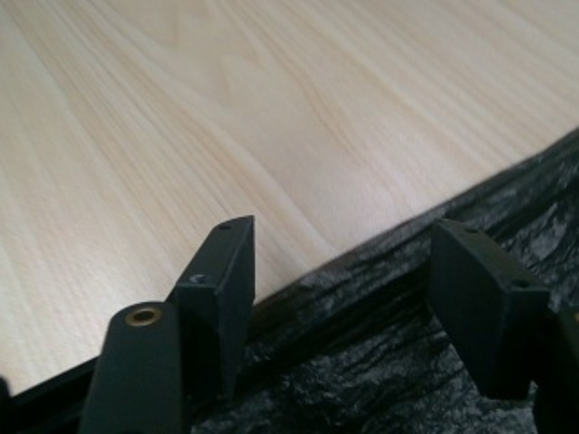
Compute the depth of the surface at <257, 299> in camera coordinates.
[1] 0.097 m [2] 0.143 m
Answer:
1
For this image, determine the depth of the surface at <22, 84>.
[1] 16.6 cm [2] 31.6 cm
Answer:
1
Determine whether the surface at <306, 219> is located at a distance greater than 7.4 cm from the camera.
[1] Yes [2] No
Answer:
1
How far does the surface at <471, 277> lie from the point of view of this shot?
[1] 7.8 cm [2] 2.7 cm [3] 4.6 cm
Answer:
1
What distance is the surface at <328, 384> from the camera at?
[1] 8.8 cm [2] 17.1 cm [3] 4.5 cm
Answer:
1
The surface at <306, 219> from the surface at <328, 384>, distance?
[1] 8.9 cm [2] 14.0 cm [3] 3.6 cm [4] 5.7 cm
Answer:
4
